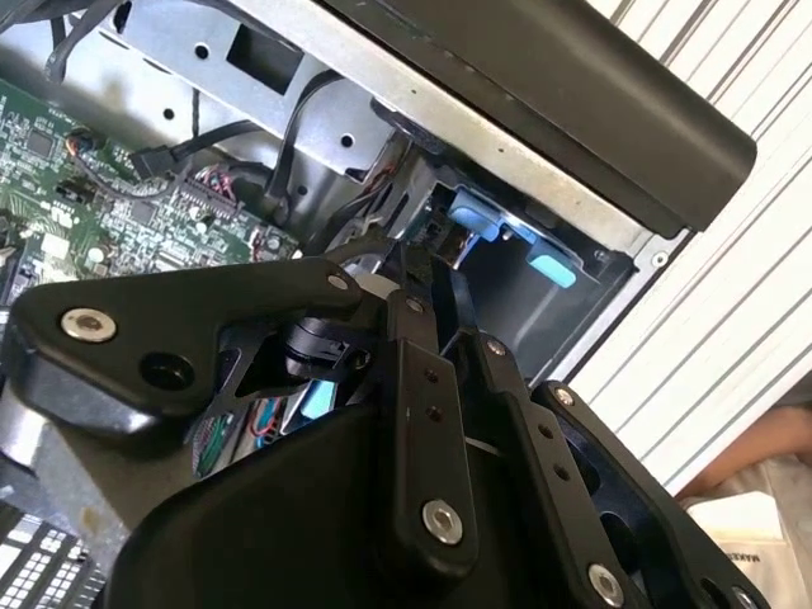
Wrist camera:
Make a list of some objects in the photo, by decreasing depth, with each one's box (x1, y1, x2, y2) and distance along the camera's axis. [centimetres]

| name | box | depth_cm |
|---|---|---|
| green circuit board | [0, 80, 297, 306] | 28.5 |
| black cable | [72, 152, 192, 202] | 27.5 |
| black cable | [222, 161, 274, 188] | 27.4 |
| black cable | [169, 119, 263, 162] | 25.2 |
| black cable | [302, 141, 412, 256] | 21.9 |
| black cable | [265, 70, 343, 204] | 21.3 |
| blue plastic latch | [301, 381, 335, 420] | 18.2 |
| black cable | [49, 16, 66, 48] | 15.9 |
| blue plastic latch | [528, 237, 576, 289] | 15.8 |
| blue plastic latch | [449, 190, 502, 242] | 15.2 |
| black cable | [44, 0, 121, 82] | 14.4 |

